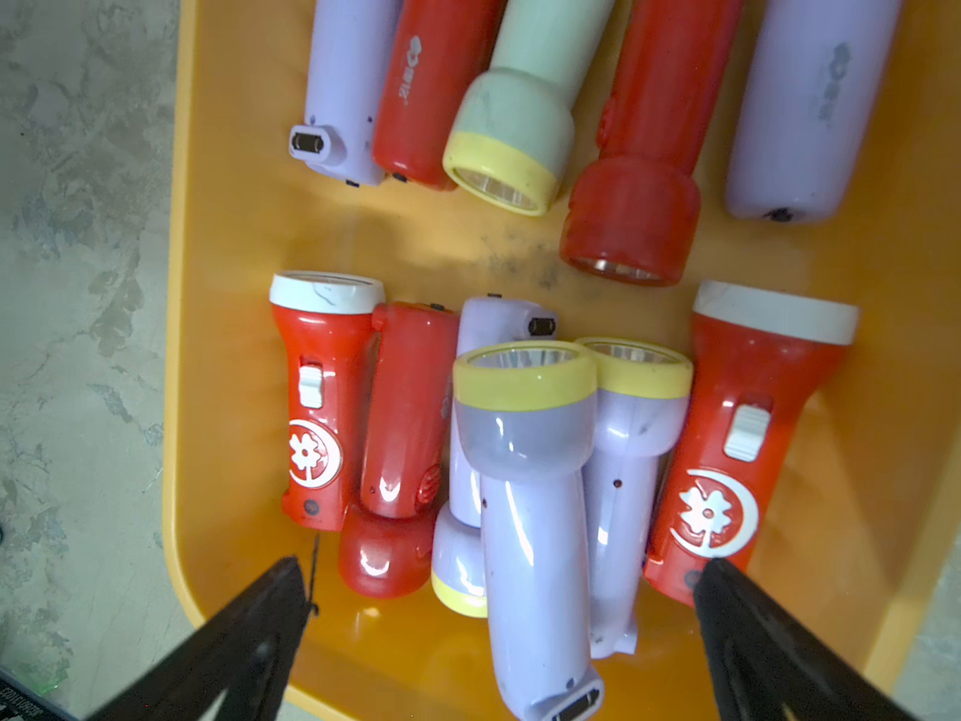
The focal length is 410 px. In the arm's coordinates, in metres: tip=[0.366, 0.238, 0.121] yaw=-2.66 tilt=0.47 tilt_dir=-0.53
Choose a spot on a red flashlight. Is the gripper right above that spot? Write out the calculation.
Red flashlight: pixel (627, 234)
Spot straight below the gripper: (536, 514)
Offset right in the picture ≈ 0.028 m
Offset up in the picture ≈ 0.087 m
Picture right, in the arm's axes = (cos(yaw), sin(yaw)) = (cos(-2.66), sin(-2.66)) = (-0.886, -0.463)
Picture up, in the arm's axes = (-sin(yaw), cos(yaw)) = (0.463, -0.886)
Move = offset right × picture right + offset up × picture up = 0.028 × (-0.886, -0.463) + 0.087 × (0.463, -0.886) = (0.015, -0.090) m
Goal = tip + move = (0.366, 0.238) + (0.015, -0.090) = (0.381, 0.148) m
Distance to move = √(0.015² + (-0.090)²) = 0.091 m
Lined up (within 0.02 m)? 0.091 ≥ 0.02, so no
